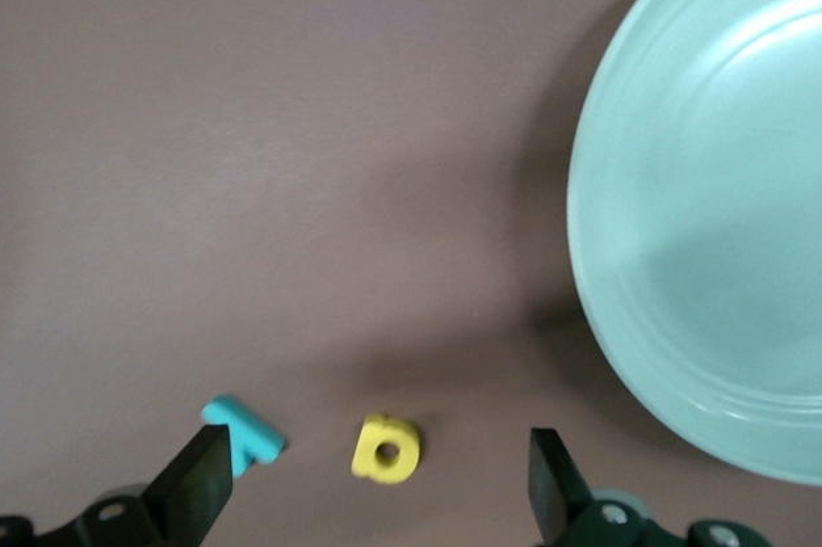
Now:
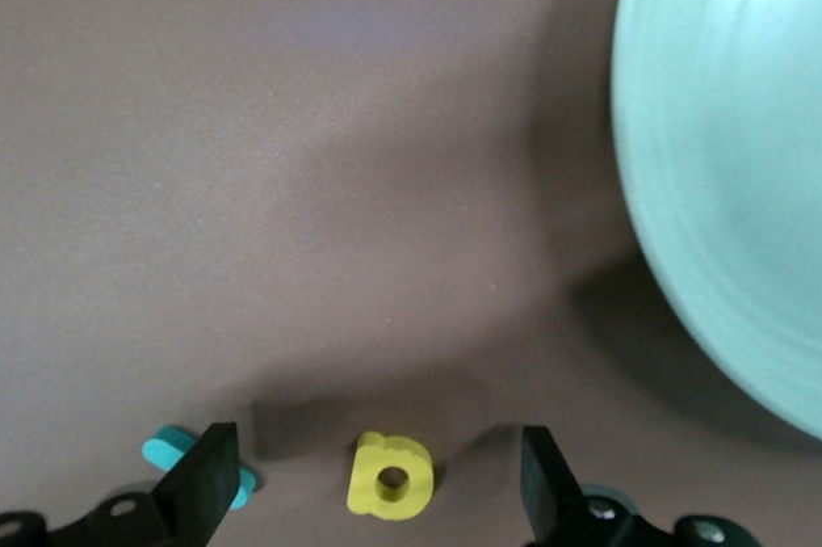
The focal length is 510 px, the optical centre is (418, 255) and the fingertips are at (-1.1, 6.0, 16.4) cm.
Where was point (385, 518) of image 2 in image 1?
[379, 482]
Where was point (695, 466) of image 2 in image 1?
[611, 458]
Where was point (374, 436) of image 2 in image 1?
[377, 417]
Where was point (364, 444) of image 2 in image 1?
[369, 422]
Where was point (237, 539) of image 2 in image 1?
[264, 489]
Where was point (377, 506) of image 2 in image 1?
[373, 472]
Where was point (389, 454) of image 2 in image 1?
[386, 432]
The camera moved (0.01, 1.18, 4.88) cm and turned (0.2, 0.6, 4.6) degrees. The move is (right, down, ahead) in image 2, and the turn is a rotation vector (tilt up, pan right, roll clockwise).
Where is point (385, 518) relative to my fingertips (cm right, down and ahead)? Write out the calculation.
In image 1: (379, 482)
Lens distortion: small
With the camera's turn undone = (379, 482) rotated by (-0.2, -0.6, -4.6) degrees = (392, 487)
Shift in y = 487 - 518 = -31 px
Pixels from centre = 487 - 255 = 232 px
Depth = (focal length × move down - pixels from centre × move ahead) / shift = (510 × 1.18 - 232 × 4.88) / (-31) = (601.8 - 1132.16) / (-31) = -530.36 / (-31) = 17.1 cm
Right of the camera = (x - centre x) × depth / focal length = (385 - 418) × 17.1 / 510 = -1.1 cm
Down from the camera = (y - centre y) × depth / focal length = (518 - 255) × 17.1 / 510 = 8.8 cm
From the fingertips = (right, down, depth) - fingertips = (-1.1, 8.8, 17.1) - (-1.1, 6.0, 16.4) = (0.0, 2.8, 0.7) cm
Between the fingers? no
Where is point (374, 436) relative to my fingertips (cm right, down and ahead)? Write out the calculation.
In image 1: (377, 417)
Lens distortion: small, but the point shifts too little to triangulate reliably
Estimated depth ≈ 15.6 cm
Right of the camera = (x - centre x) × depth / focal length = (374 - 418) × 15.6 / 510 = -1.3 cm
Down from the camera = (y - centre y) × depth / focal length = (436 - 255) × 15.6 / 510 = 5.5 cm
From the fingertips = (right, down, depth) - fingertips = (-1.3, 5.5, 15.6) - (-1.1, 6.0, 16.4) = (-0.2, -0.5, -0.8) cm
Between the fingers? yes
